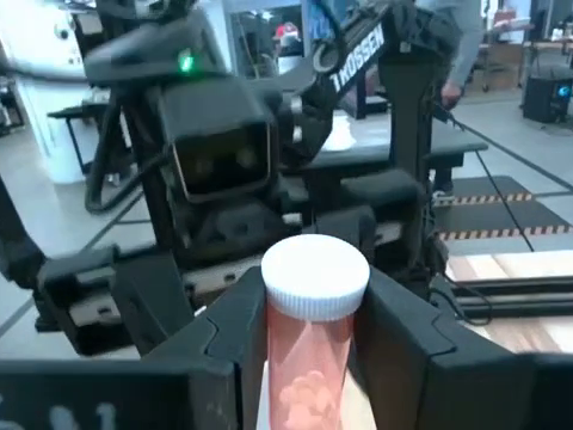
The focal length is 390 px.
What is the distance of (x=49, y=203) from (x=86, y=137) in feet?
2.526

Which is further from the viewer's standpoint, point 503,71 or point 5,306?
point 503,71

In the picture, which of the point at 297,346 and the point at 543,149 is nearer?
the point at 297,346

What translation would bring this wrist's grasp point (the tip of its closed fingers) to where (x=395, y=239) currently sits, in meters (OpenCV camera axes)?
(0.057, -0.005, 0.119)

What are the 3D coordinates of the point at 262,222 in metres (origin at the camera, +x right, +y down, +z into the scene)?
(-0.013, 0.004, 0.194)

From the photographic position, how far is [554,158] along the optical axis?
142.70 inches

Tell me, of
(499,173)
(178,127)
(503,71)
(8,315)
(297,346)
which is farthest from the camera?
(503,71)

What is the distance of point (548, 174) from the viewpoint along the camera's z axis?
3308 mm

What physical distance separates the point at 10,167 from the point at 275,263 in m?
6.053

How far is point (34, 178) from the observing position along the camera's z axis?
443.8cm

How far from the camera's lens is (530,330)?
0.578m

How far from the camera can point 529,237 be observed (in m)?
2.464

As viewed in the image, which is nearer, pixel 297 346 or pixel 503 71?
pixel 297 346

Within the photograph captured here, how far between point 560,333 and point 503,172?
3.305 meters

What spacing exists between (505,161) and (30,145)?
5862mm

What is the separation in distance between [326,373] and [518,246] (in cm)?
264.6

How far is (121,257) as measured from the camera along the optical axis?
174 millimetres

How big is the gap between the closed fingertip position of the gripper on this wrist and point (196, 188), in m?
0.088

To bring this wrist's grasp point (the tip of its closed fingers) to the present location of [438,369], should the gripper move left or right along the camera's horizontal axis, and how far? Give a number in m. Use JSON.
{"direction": "right", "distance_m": 0.018}

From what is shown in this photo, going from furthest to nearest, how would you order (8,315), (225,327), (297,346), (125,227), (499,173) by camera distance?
1. (499,173)
2. (125,227)
3. (8,315)
4. (297,346)
5. (225,327)

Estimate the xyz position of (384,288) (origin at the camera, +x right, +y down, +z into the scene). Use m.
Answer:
(0.022, 0.017, 0.089)

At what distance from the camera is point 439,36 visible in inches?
16.14

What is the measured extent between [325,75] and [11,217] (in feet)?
1.890

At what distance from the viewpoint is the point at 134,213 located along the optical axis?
11.248 ft

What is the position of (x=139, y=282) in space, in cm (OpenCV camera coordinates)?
(-6.4, 2.9, 16.4)

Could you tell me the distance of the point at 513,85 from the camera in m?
5.278

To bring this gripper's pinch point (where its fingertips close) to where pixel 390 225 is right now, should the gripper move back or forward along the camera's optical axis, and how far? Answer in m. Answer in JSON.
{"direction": "forward", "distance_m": 0.111}
